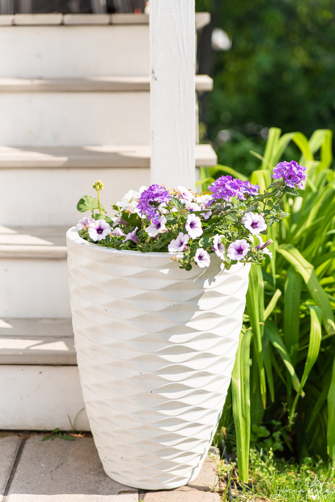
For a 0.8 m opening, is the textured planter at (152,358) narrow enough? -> Yes.
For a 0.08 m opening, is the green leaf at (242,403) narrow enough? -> Yes.
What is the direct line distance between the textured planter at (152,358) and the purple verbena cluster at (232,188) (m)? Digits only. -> 0.397
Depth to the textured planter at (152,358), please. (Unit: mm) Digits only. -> 1508
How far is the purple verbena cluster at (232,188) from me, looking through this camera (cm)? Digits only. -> 148.6
